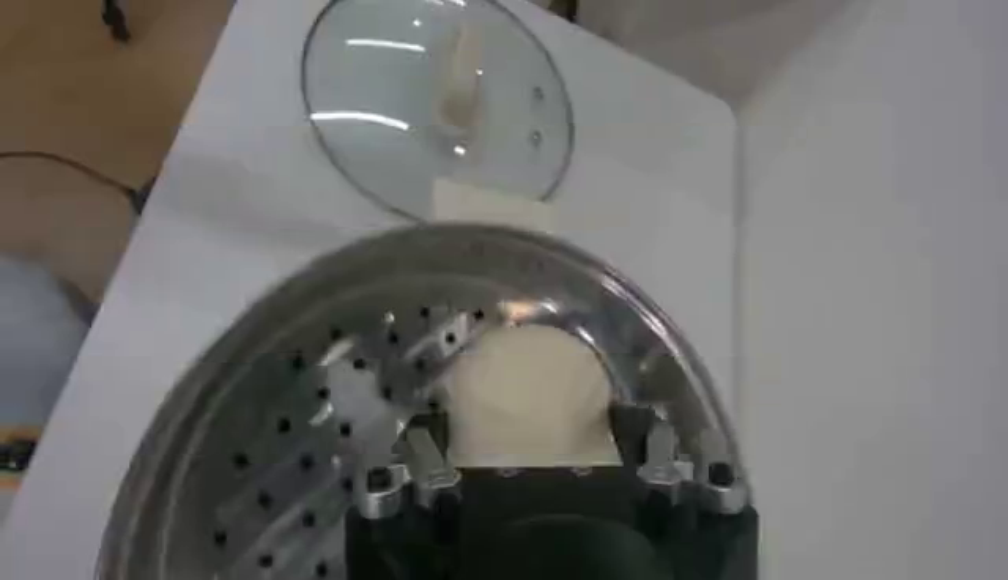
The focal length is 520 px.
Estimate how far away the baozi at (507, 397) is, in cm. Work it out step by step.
Actual size ≈ 6.3 cm
Edge pixels: (446, 399), (612, 394)
Size in pixels = √((612 − 446)² + (399 − 394)²) = 166 px
Depth = focal length × actual size / size in pixels = 520 × 6.3 / 166 = 19.7 cm
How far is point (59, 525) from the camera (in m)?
0.34
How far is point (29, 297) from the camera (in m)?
0.76
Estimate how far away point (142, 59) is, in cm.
115.1
